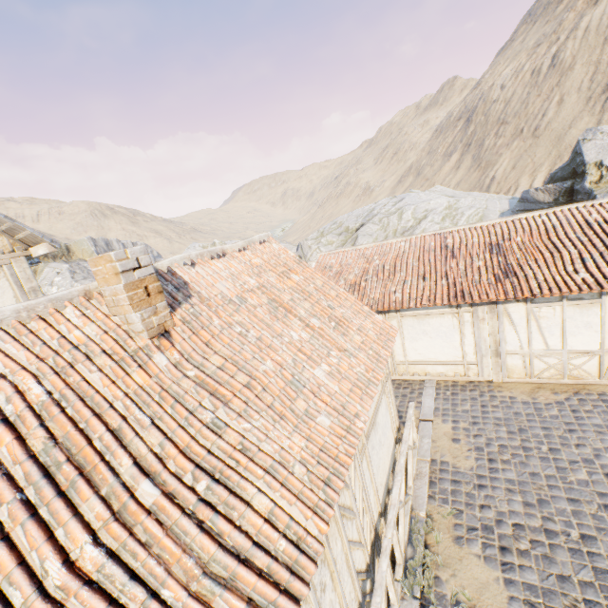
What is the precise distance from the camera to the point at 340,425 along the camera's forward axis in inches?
178

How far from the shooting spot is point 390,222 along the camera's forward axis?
2180 cm

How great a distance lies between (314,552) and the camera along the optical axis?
3.13 metres

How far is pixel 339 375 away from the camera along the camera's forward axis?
17.3ft

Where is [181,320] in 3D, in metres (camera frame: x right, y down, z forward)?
(-1.86, 0.25, 4.62)

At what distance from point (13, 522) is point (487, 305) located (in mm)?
10125

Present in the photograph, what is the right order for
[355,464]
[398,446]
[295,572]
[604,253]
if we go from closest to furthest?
[295,572], [355,464], [398,446], [604,253]

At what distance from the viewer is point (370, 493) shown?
5160 mm

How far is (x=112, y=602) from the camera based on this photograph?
2215mm

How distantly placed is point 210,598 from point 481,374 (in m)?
9.58

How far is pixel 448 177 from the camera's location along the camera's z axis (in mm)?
47875

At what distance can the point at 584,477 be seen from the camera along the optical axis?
612 centimetres

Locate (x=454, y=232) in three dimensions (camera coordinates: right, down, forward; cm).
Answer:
(549, -261, 1108)

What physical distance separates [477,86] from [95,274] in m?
79.0

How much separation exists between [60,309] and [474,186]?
47.3 m

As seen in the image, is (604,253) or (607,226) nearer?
(604,253)

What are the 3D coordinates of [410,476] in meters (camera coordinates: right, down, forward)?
(2.36, 3.81, 6.72)

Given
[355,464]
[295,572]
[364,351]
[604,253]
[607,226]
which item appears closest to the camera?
[295,572]

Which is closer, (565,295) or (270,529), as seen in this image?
(270,529)

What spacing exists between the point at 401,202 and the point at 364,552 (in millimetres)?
23889

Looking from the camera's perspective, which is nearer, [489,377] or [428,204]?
[489,377]

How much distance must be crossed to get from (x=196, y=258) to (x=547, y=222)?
10.6 metres

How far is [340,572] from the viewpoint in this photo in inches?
151
